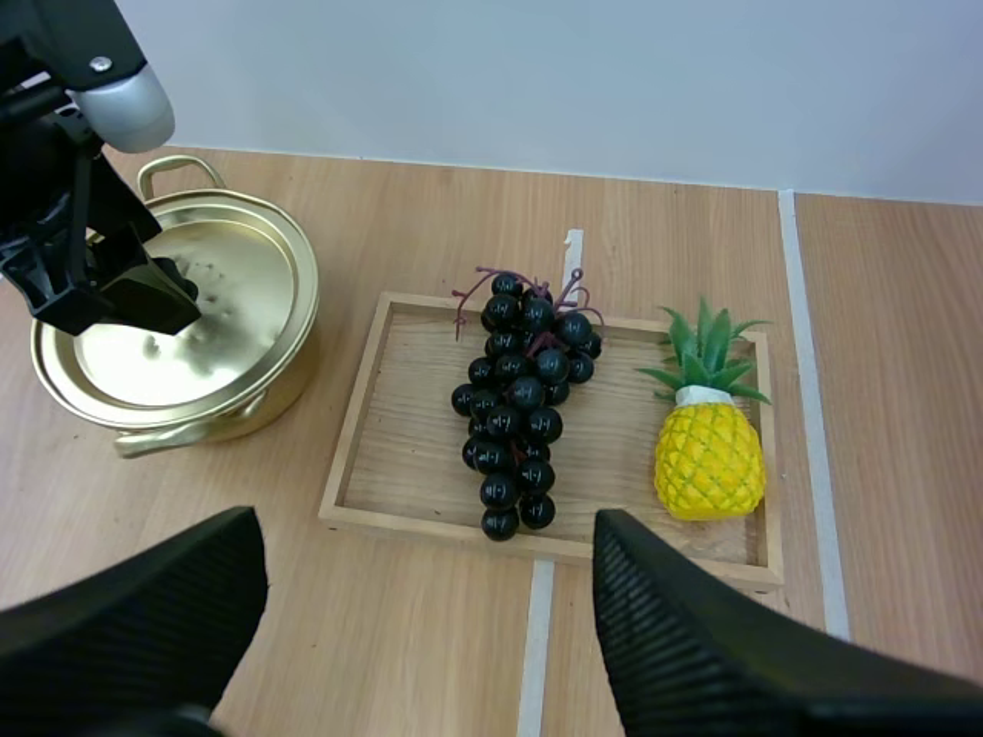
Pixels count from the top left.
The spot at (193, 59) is 3.4in above the table.
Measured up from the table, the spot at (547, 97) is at 2.8in.
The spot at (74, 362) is 2.7in above the table.
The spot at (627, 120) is 2.2in above the table.
